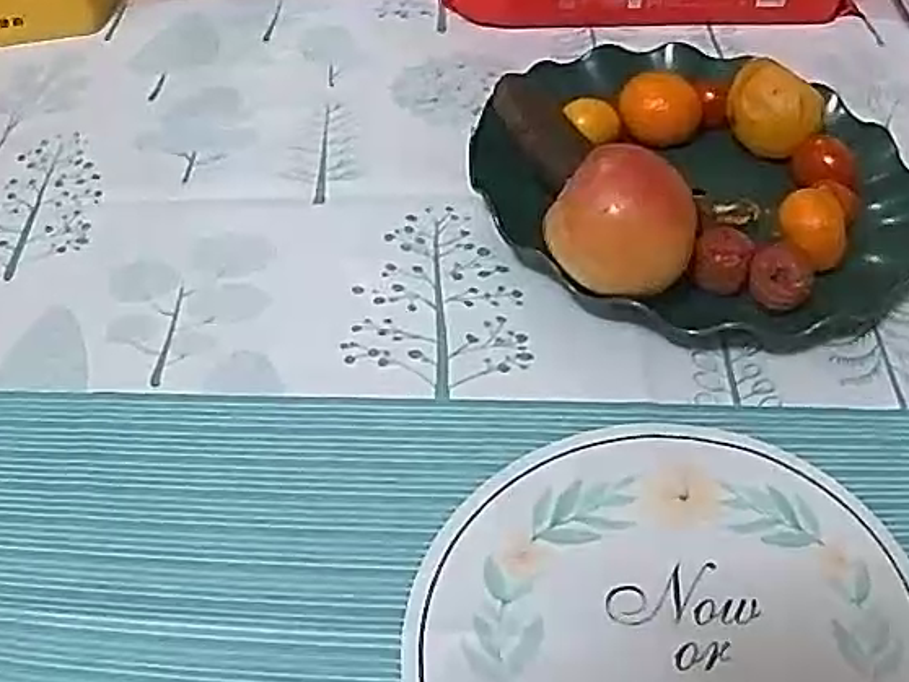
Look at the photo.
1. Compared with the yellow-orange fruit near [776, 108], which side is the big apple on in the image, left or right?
left
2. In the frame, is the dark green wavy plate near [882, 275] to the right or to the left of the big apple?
right
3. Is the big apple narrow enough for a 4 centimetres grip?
no
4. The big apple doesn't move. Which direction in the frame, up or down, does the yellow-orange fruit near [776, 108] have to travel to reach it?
down
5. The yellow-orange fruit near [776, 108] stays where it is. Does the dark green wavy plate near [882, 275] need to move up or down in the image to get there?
up
